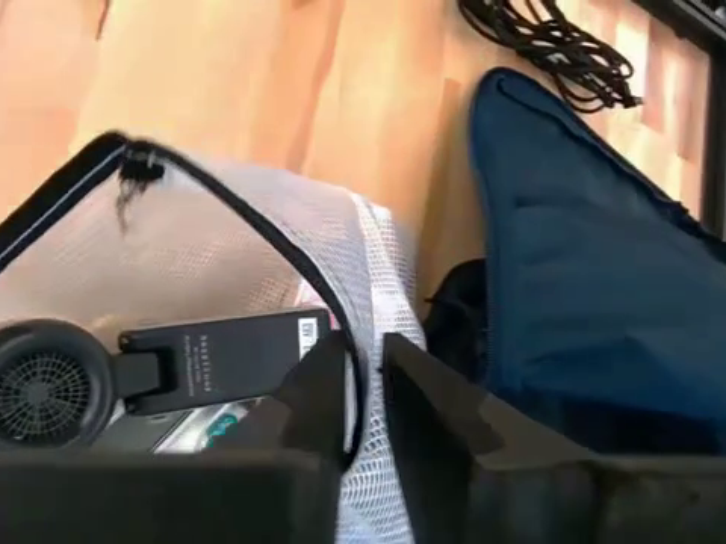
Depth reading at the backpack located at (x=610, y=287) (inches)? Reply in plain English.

That's 10.9 inches.

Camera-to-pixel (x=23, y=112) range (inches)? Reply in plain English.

8.9 inches or so.

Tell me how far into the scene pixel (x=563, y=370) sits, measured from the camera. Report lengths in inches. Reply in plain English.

Around 10.3 inches.

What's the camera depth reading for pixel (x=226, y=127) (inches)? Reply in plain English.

That's 10.8 inches.

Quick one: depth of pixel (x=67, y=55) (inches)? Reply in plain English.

It's about 9.3 inches away.

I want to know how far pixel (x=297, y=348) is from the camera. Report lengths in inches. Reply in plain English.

Its depth is about 8.7 inches.

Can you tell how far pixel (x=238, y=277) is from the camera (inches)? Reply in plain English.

About 10.5 inches.

